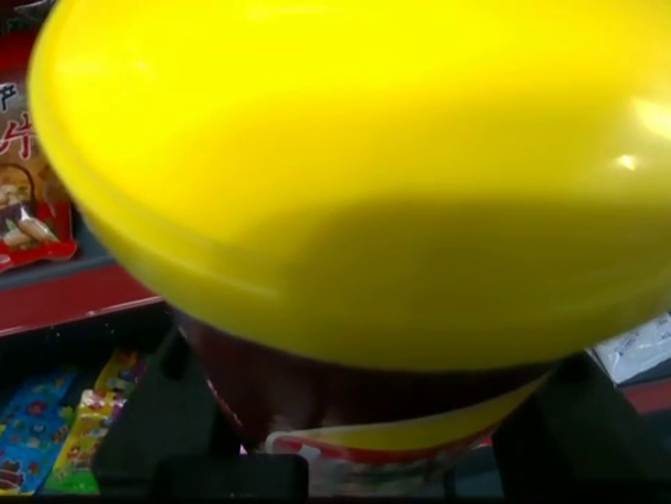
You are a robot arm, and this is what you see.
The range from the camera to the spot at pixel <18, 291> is 16 inches.
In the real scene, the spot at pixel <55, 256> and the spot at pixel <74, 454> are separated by 17 inches, point to point.
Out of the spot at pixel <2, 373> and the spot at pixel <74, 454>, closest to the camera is the spot at pixel <74, 454>.
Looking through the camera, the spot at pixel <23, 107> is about 18 inches away.
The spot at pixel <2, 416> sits 31 inches from the camera.
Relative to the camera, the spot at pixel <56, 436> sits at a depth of 29 inches.
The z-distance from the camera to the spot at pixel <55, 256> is 16 inches.
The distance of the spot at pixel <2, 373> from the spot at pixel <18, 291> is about 23 inches.
